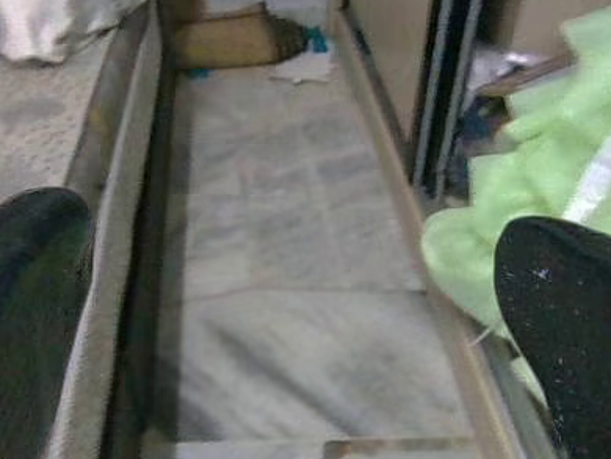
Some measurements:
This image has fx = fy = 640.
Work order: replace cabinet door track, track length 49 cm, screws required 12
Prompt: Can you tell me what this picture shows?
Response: It shows a narrow strip of tiled floor between a raised edge on the left and an open sliding-door cabinet on the right, with two dark gripper fingers in the foreground.

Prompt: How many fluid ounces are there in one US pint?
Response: One US pint is 16 US fluid ounces.

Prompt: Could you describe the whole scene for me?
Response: The blurry view looks down along a strip of greyish, streaked tiles, with a brownish object and some bits of white and blue at the far end. A patterned surface with pale cloth on it lies to the left, while ruffled light green fabric spills out near an open cabinet on the right. Two dark, rounded gripper fingers poke in from the sides.

Prompt: Taking the green clothes at [603, 155] as the reference, how far behind it is the surface at [448, 193] in depth? A rough figure will do.
Response: 535 mm.

Prompt: The green clothes at [603, 155] to the surface at [146, 54], how far? A rough figure will do.
Response: 762 mm.

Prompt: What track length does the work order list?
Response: The work order lists a track length of 49 cm.

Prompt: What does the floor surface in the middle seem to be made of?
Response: It looks like grey and white marble or similar stone tiles.

